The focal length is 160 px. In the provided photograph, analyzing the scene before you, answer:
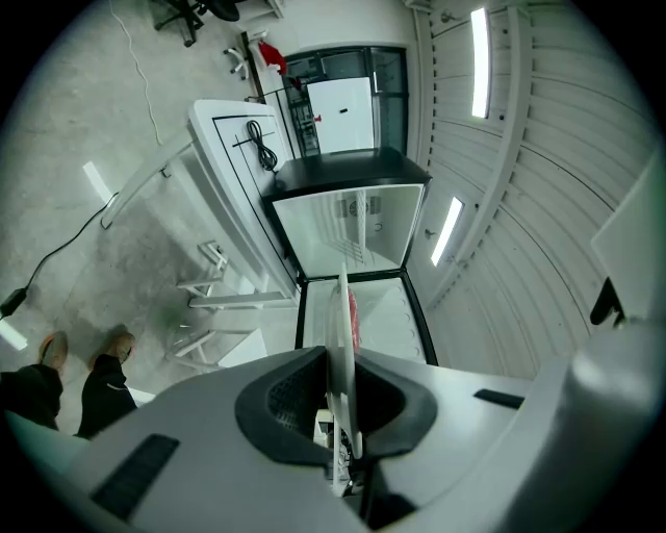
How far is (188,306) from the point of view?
2.605ft

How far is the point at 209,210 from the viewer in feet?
1.49

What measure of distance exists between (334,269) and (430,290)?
344.5cm

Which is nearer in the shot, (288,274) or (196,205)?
(196,205)

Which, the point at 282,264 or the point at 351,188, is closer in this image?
the point at 351,188

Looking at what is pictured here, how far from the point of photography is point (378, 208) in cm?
66.4

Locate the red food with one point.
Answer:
(355, 318)

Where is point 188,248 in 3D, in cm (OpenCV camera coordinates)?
(-96.9, -11.6, 84.8)

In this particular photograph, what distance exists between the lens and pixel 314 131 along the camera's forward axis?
2328mm

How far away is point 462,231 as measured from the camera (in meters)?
2.08

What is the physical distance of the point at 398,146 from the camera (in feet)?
9.04

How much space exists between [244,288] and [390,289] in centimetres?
76.3

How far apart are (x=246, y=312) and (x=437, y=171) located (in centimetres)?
368.9

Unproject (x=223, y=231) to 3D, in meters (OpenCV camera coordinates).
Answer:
(-0.416, -0.129, 0.527)

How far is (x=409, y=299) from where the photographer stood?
55.7 centimetres

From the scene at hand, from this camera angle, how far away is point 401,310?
535 mm

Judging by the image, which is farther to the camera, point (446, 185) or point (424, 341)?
point (446, 185)

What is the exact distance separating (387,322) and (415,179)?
456mm
